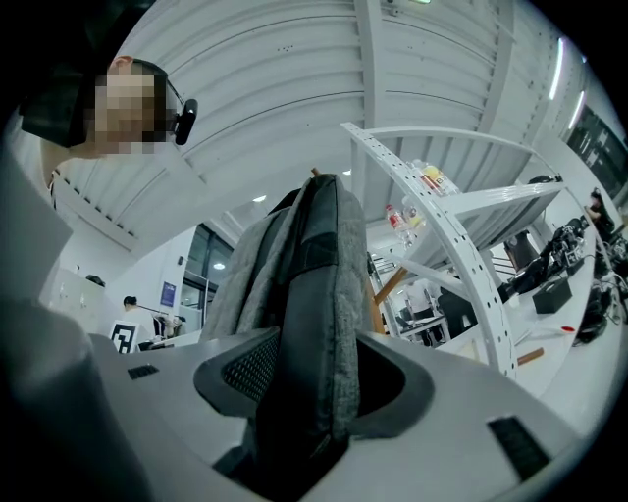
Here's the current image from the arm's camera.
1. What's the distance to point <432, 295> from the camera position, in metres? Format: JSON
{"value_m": 2.64}
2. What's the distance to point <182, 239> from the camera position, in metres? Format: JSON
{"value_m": 2.46}
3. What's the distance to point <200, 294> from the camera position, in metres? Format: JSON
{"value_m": 3.24}
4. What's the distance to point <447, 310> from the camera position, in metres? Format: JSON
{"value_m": 1.36}
